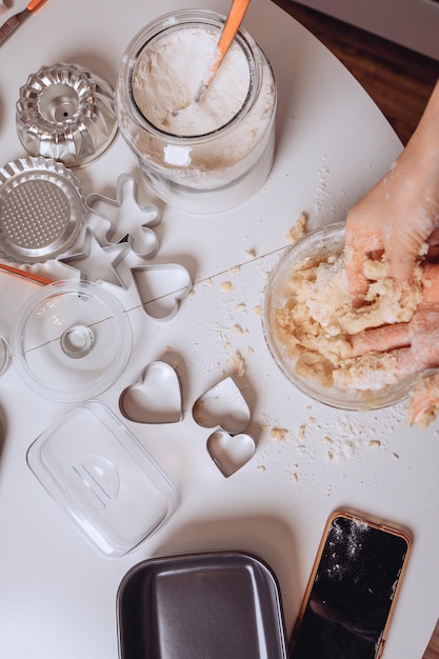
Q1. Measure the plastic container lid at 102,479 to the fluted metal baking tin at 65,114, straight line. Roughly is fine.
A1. That's roughly 36 cm.

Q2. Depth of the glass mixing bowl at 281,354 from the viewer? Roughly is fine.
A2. 89 cm from the camera.

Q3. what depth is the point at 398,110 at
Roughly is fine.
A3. 125 cm from the camera.

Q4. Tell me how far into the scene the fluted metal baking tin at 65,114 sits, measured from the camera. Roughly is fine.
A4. 99 cm, roughly.

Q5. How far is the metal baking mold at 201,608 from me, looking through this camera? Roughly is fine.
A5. Around 91 cm.

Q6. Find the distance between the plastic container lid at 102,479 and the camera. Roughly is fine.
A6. 95 cm.

